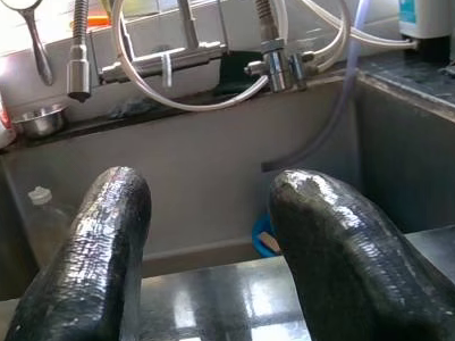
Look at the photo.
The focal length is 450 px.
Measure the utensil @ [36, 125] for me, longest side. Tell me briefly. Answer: Around 74 mm, longest side.
